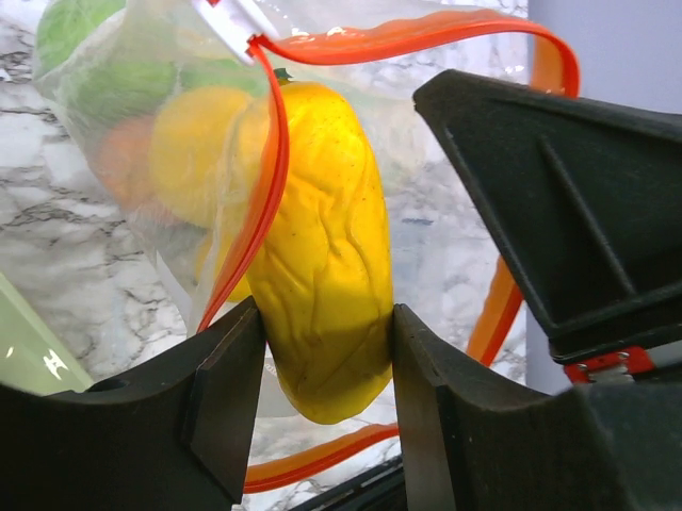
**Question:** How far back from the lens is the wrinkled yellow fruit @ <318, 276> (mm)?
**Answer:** 125 mm

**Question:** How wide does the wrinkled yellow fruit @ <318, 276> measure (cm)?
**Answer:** 4 cm

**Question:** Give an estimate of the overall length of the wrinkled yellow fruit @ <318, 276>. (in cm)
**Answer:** 11 cm

